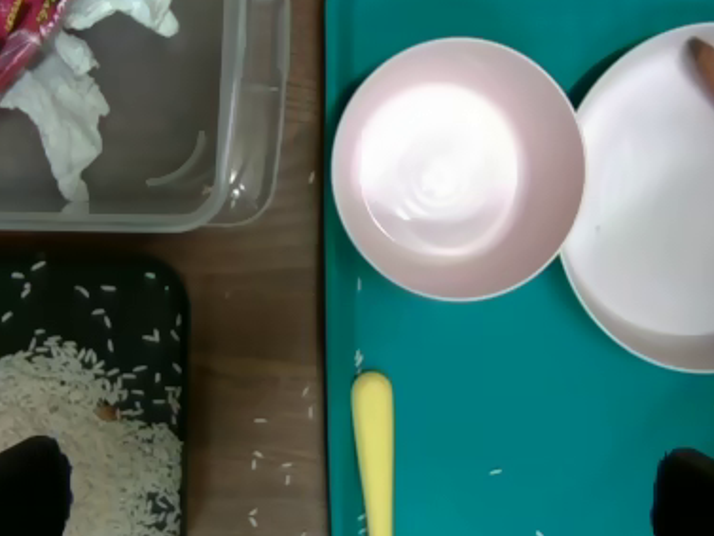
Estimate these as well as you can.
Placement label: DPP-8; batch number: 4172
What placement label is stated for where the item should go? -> DPP-8
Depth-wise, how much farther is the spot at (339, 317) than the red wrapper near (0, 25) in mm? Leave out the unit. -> 71
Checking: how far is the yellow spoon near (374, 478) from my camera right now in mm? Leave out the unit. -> 327
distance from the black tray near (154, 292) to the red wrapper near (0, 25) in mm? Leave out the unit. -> 136
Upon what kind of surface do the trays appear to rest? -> A brown wood-grain surface
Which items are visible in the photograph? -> Teal tray, two pale dishes, yellow handle, clear container, red packet, crumpled white material, dark tray, rice-like grains
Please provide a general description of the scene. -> A teal tray holding two pale round dishes and a yellow handle-like object lies on a brown wood-grain surface. To the left are a clear plastic container with crumpled white material and a red packet, and a dark tray of white rice-like grains. Some loose grains are scattered across the surface and the teal tray.
